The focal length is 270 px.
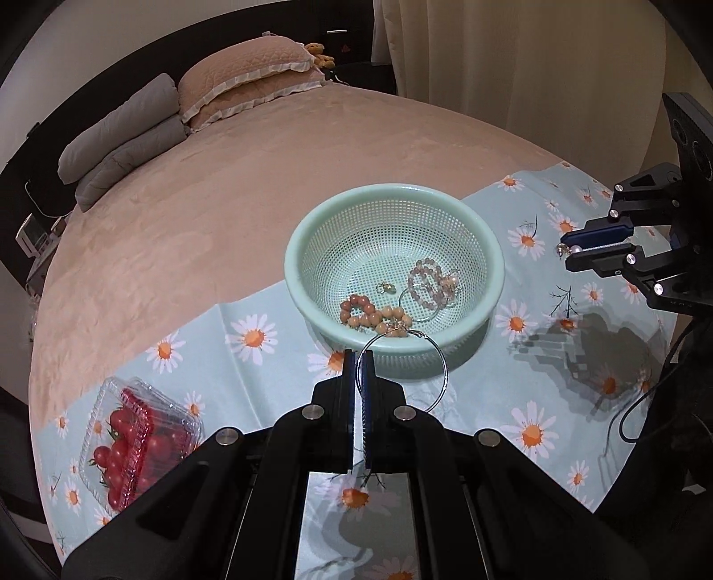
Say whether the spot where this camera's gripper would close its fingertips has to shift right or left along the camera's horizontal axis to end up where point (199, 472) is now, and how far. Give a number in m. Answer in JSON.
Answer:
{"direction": "left", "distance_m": 0.039}

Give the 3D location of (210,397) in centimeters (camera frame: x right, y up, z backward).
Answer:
(-15.2, -11.2, -24.3)

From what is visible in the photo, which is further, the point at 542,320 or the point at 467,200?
the point at 467,200

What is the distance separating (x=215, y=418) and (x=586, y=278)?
1.622 ft

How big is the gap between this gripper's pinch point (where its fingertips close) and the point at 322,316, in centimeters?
8.6

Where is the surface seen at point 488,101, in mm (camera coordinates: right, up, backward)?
(631, 899, -966)

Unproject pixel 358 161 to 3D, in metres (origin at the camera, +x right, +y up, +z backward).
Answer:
(0.004, 0.251, -0.493)

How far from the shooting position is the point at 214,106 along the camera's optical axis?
0.886 metres

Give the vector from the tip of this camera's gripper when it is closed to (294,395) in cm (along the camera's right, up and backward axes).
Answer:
(-5.8, -6.5, -11.4)

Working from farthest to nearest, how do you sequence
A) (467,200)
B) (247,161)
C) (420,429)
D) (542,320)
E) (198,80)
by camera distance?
(198,80)
(247,161)
(467,200)
(542,320)
(420,429)

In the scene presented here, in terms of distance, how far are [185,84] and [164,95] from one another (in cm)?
16.7

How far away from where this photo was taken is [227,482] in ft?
0.160

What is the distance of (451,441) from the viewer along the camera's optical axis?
0.069 meters

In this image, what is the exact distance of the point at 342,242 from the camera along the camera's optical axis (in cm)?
33.1

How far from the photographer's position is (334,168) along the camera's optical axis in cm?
48.4

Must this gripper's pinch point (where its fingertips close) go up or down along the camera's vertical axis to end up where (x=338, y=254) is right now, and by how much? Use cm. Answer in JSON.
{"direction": "up", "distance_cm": 7.9}

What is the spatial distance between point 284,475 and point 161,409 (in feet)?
0.803

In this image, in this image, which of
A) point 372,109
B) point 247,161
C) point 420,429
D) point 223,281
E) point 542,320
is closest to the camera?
point 420,429

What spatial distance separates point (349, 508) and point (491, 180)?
51.9cm

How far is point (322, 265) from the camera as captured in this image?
309mm

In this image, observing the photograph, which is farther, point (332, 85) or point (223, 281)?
point (332, 85)

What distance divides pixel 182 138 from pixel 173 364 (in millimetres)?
1065

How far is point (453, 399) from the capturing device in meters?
0.235

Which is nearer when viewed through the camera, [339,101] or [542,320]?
[542,320]

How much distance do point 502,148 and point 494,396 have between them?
22.88 inches

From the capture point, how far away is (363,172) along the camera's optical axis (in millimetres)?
464

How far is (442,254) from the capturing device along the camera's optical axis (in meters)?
0.326
